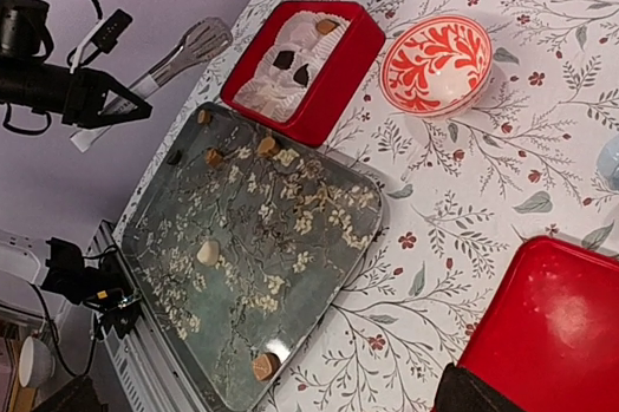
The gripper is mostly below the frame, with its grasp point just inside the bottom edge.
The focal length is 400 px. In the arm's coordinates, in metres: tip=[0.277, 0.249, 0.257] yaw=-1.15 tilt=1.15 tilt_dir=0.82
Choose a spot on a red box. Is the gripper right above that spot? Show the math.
Red box: pixel (327, 96)
Going straight down, the gripper lands at: (485, 390)
Offset right in the picture: about -0.086 m
Offset up in the picture: about 0.329 m
Picture right, in the arm's axes = (cos(yaw), sin(yaw)) = (cos(-1.15), sin(-1.15)) = (0.408, -0.913)
Picture up, in the arm's axes = (-sin(yaw), cos(yaw)) = (0.913, 0.408)
Move = offset right * picture right + offset up * picture up = -0.086 * (0.408, -0.913) + 0.329 * (0.913, 0.408) = (0.265, 0.213) m
Target = tip + move = (0.277, 0.249) + (0.265, 0.213) = (0.542, 0.462) m
Distance to move = sqrt(0.265^2 + 0.213^2) = 0.340 m
Lined up (within 0.02 m)? 0.340 >= 0.02, so no
